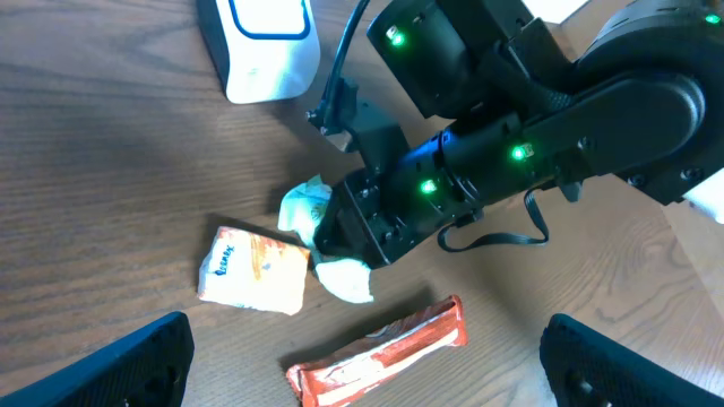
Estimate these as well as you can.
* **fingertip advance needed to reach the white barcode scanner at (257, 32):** 0.269 m
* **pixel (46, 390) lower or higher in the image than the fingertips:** lower
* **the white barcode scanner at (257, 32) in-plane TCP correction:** left 0.091 m, up 0.067 m
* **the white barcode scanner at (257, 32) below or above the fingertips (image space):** above
